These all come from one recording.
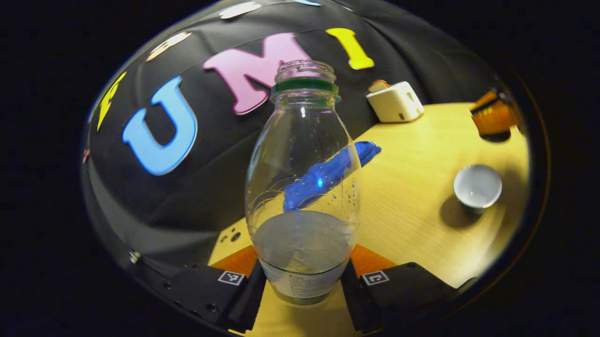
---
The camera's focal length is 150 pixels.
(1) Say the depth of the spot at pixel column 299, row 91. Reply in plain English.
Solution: The spot at pixel column 299, row 91 lies at roughly 6.1 cm from the camera.
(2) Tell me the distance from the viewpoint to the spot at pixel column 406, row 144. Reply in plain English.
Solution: The camera is separated from the spot at pixel column 406, row 144 by 34.1 cm.
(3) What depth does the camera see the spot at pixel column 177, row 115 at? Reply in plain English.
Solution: The picture puts the spot at pixel column 177, row 115 at a depth of 31.1 cm.
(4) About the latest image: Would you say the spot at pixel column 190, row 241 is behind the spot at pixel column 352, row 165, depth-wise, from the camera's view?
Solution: yes
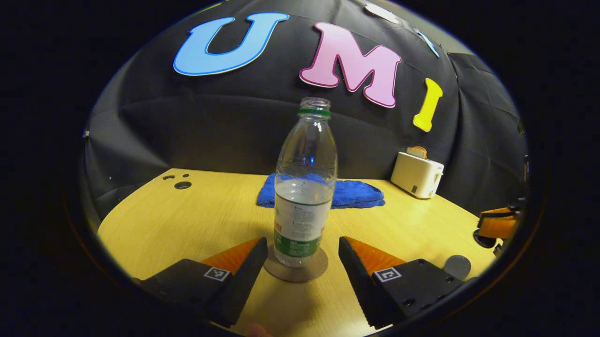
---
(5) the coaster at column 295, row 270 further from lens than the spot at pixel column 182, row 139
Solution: no
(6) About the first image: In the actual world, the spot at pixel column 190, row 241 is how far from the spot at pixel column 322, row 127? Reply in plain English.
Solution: In the real scene, the spot at pixel column 190, row 241 and the spot at pixel column 322, row 127 are separated by 67.8 cm, point to point.
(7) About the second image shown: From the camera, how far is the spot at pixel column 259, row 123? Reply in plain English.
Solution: The spot at pixel column 259, row 123 lies at roughly 40.7 cm from the camera.
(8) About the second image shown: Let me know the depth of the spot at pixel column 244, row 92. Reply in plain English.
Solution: The camera sees the spot at pixel column 244, row 92 at a depth of 35.1 cm.
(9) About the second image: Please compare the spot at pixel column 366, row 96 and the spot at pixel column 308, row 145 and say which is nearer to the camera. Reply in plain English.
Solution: Weighing the spot at pixel column 366, row 96 against the spot at pixel column 308, row 145 for camera distance, the nearer is the spot at pixel column 308, row 145.
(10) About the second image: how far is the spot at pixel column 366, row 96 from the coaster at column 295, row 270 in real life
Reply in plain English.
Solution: The distance separating the coaster at column 295, row 270 and the spot at pixel column 366, row 96 is roughly 56.1 cm.
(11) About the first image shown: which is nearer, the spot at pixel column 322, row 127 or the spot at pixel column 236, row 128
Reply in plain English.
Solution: Comparing the spot at pixel column 322, row 127 and the spot at pixel column 236, row 128, the smaller distance from the camera belongs to the spot at pixel column 322, row 127.
